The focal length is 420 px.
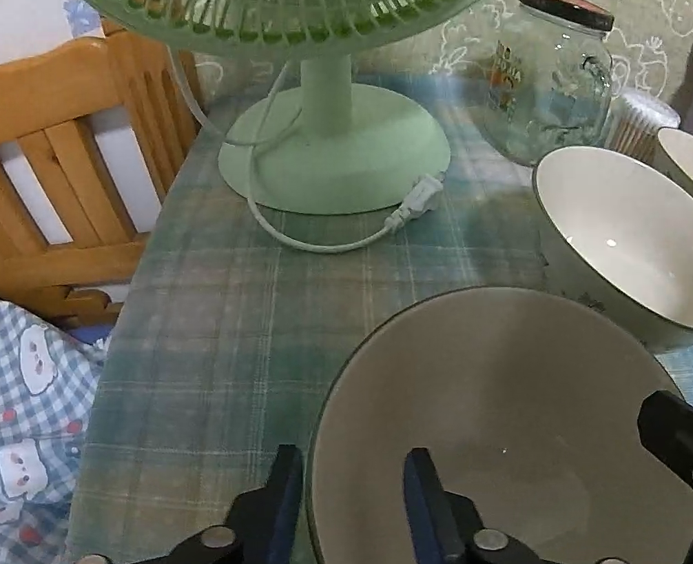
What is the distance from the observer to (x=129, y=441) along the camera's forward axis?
0.548 feet

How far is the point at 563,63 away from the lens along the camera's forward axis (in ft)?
0.76

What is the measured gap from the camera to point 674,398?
9.2 cm

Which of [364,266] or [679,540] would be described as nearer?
[679,540]

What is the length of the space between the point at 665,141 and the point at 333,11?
0.26 meters

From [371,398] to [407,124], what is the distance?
0.24 metres

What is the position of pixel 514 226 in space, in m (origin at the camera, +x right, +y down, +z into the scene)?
(0.108, -0.039, 0.259)

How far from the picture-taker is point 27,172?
41.9 cm

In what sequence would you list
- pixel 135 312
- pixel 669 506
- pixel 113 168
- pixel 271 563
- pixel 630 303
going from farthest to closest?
pixel 113 168, pixel 135 312, pixel 630 303, pixel 669 506, pixel 271 563

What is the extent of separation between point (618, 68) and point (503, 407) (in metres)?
0.42

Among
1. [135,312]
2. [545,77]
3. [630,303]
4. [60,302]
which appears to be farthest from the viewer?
[60,302]

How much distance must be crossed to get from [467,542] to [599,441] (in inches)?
3.54

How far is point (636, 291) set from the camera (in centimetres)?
20.1

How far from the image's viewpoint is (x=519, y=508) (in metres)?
0.13

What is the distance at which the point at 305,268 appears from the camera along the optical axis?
0.764 feet

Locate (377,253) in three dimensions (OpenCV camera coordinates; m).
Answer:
(0.018, -0.016, 0.241)

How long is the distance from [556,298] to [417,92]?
304mm

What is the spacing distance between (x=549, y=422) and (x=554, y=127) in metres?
0.23

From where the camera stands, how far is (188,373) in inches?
7.50

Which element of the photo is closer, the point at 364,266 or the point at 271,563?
the point at 271,563

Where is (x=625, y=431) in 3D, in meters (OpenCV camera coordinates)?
(0.099, 0.049, 0.118)

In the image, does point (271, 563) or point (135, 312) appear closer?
point (271, 563)

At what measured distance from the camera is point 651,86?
353 millimetres
